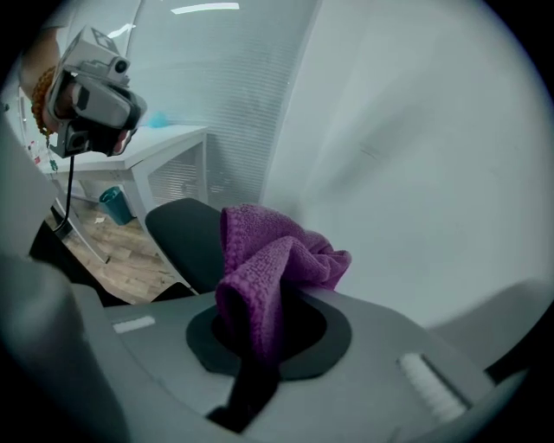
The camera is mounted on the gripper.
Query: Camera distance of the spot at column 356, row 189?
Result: 44.5cm.
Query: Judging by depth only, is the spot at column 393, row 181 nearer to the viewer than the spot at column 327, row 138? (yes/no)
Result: Yes.
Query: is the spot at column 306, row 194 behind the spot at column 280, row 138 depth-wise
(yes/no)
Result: Yes.
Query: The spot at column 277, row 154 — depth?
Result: 75.0cm.
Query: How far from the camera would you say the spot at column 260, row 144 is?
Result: 72.8cm.
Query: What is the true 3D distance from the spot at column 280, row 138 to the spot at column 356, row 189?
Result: 51.7cm.
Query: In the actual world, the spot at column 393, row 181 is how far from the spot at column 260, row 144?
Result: 70.3cm.
